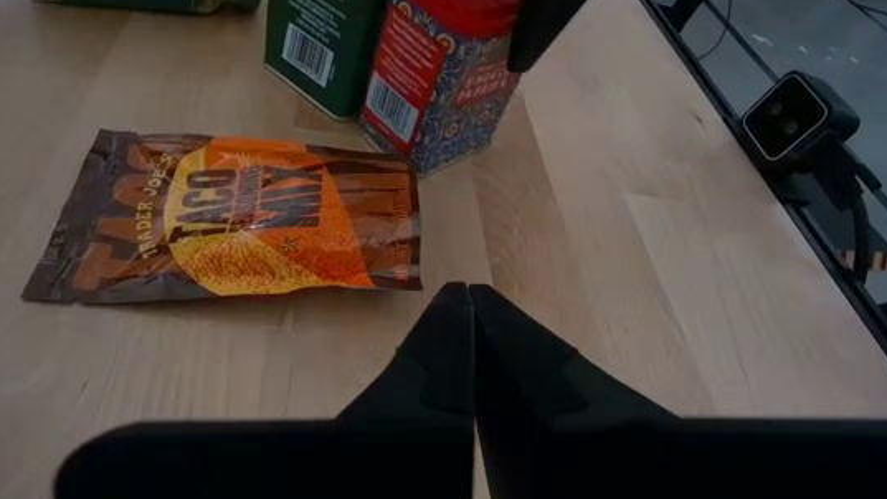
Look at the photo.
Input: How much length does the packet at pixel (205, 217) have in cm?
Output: 12.4 cm
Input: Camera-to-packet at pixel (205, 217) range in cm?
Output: 19.0 cm
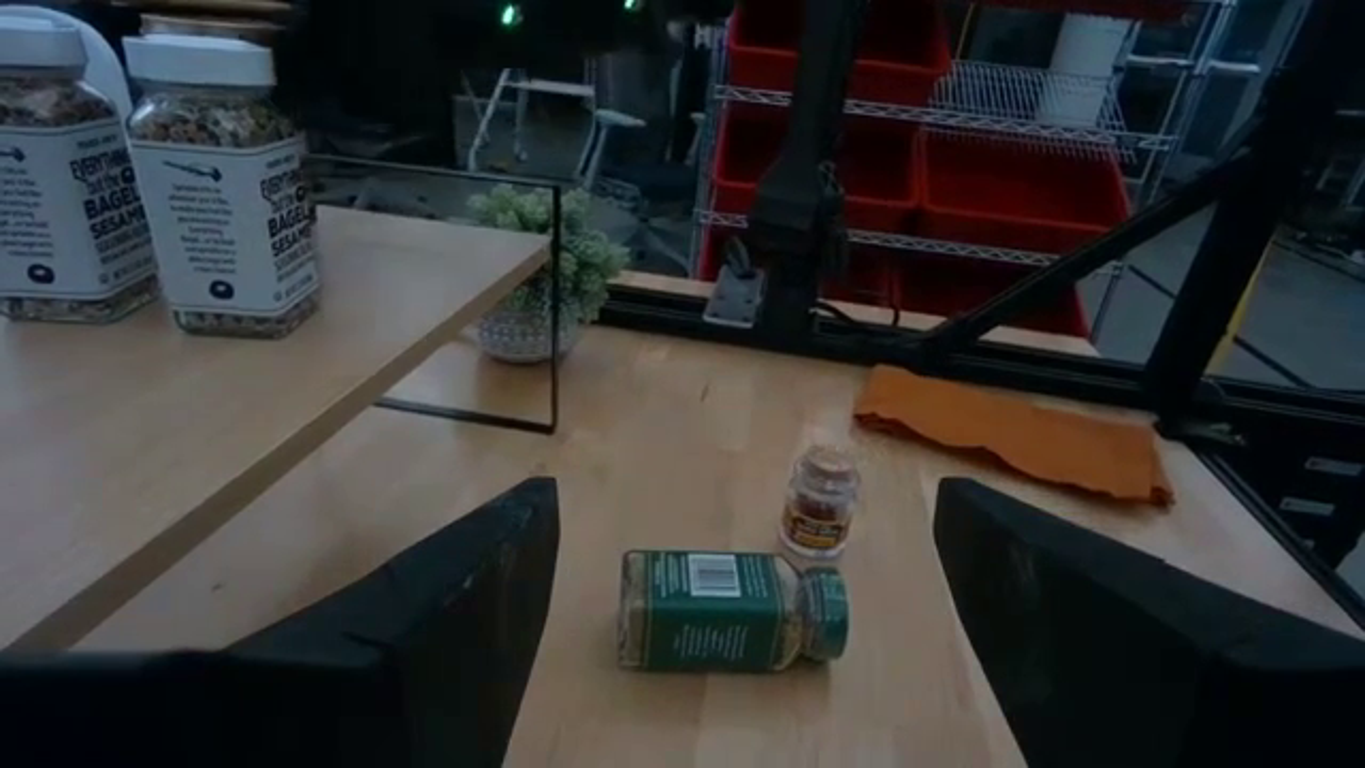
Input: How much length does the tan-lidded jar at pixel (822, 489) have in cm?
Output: 6.6 cm
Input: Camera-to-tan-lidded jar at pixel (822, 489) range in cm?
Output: 39.8 cm
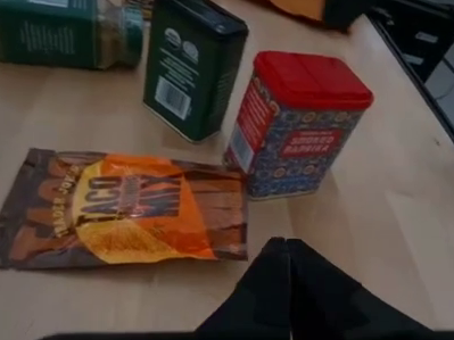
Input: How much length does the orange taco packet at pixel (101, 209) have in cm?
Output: 12.3 cm
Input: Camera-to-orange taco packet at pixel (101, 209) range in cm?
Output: 19.2 cm
